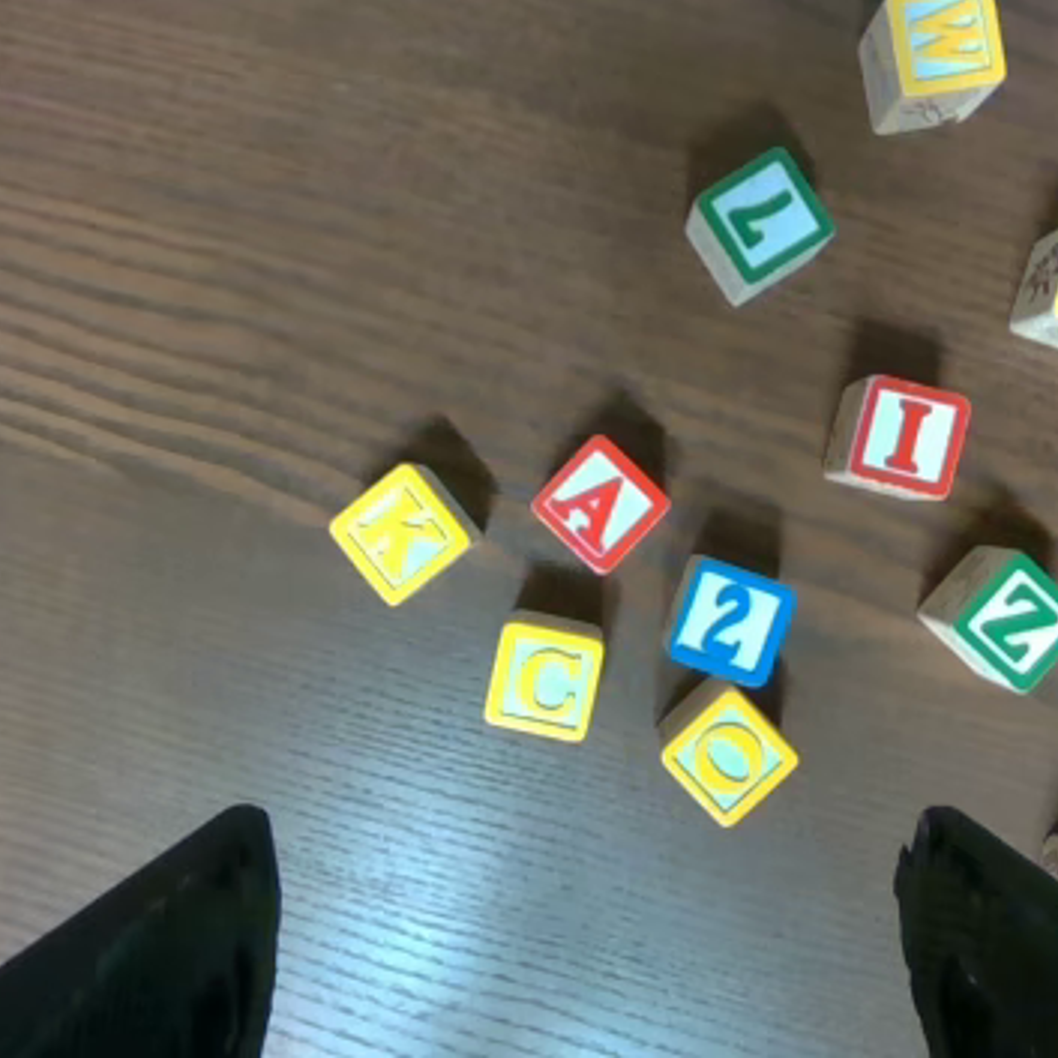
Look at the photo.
Query: If the items were numbered upward starting from the bottom of the picture, which of the yellow block at (406, 534) or the green-faced cube at (759, 229) gets the smaller number?
A. the green-faced cube B. the yellow block
Result: B
Query: Counting pixel columns from the left edge, does the green-faced cube at (759, 229) sit in a higher-numbered column than the yellow block at (406, 534)?
A. yes B. no
Result: A
Query: If the wrist camera were aimed at the blue-framed block at (717, 657), which way should it pan to aim at the yellow block at (406, 534), left or right?
A. left B. right
Result: A
